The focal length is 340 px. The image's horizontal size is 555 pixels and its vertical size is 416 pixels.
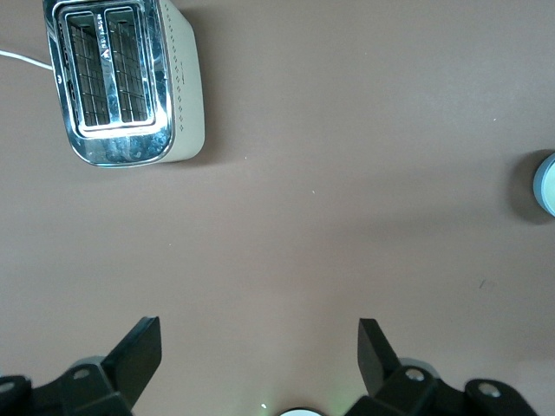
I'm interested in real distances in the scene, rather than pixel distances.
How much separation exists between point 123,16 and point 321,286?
0.549 m

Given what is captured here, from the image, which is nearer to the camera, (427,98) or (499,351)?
(427,98)

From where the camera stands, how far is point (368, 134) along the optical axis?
60.6cm

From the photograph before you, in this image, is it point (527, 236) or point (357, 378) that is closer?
point (527, 236)

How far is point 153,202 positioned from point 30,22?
0.383 m

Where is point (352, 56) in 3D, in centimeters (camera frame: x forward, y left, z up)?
(58.4, -12.6, 27.1)

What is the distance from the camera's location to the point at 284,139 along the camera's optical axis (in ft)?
2.018

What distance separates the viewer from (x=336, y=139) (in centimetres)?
61.1

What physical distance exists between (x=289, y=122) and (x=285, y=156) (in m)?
0.061

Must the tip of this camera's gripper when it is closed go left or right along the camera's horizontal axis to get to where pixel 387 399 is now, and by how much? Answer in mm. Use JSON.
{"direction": "right", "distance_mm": 40}

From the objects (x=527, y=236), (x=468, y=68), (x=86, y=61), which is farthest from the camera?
(x=527, y=236)

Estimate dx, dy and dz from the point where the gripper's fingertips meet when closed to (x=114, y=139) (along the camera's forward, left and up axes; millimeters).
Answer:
(303, 221, 163)

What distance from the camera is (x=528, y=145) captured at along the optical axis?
23.47 inches

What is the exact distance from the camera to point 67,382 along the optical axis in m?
0.102

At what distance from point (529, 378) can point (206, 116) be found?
0.824 meters

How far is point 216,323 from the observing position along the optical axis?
0.691 m

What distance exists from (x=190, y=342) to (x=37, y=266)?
0.352 metres

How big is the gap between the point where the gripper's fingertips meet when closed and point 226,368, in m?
0.616

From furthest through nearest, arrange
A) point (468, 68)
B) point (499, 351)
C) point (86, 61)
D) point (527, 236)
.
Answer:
point (499, 351)
point (527, 236)
point (468, 68)
point (86, 61)

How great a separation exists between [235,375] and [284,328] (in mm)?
153

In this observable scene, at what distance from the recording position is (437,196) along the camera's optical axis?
621 mm

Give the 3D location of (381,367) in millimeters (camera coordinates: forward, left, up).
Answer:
(114, -35, -53)

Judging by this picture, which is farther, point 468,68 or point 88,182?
point 88,182

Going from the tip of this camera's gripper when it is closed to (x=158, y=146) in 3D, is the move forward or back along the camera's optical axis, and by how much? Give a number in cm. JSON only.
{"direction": "forward", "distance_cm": 30.3}

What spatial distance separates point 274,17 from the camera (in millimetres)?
579

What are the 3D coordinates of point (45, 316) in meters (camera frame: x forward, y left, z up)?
(0.708, 0.499, -0.223)

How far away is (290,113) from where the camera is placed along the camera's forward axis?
0.606 m
